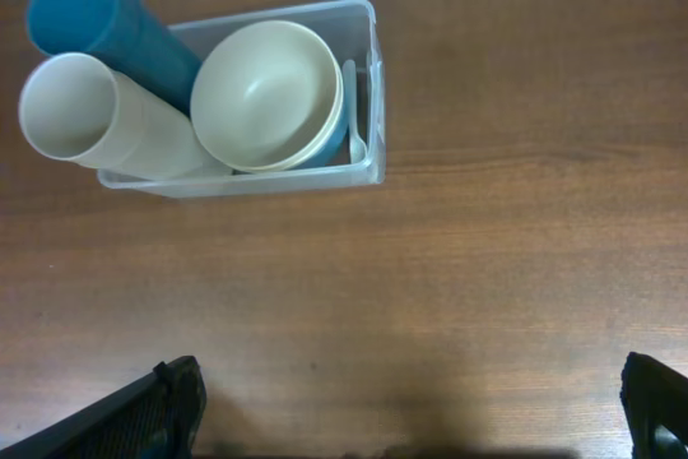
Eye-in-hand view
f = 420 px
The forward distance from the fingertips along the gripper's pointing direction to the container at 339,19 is 42.5 centimeters.
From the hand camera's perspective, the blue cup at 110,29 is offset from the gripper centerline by 8.0 centimeters up.
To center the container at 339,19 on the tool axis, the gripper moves 7.1 centimeters to the left and 9.1 centimeters up.
